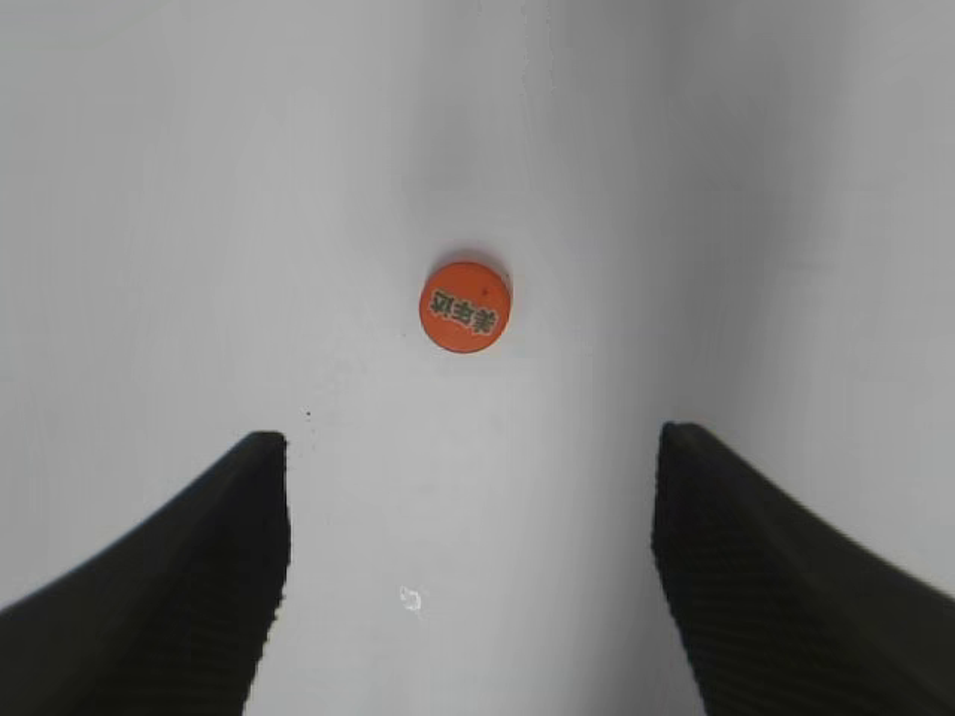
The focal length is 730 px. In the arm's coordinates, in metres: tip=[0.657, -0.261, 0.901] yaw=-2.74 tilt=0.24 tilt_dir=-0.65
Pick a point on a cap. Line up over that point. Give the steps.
Cap: pixel (467, 308)
Going straight down, the gripper lands at: (509, 331)
Offset right in the picture ≈ -0.013 m
Offset up in the picture ≈ 0.009 m
Picture right, in the arm's axes = (cos(yaw), sin(yaw)) = (cos(-2.74), sin(-2.74)) = (-0.920, -0.391)
Picture up, in the arm's axes = (-sin(yaw), cos(yaw)) = (0.391, -0.920)
Move = offset right × picture right + offset up × picture up = -0.013 × (-0.920, -0.391) + 0.009 × (0.391, -0.920) = (0.015, -0.003) m
Target = tip + move = (0.657, -0.261) + (0.015, -0.003) = (0.672, -0.264) m
Distance to move = √(0.015² + (-0.003)²) = 0.015 m
Lined up already (within 0.02 m)? 0.015 < 0.02, so yes
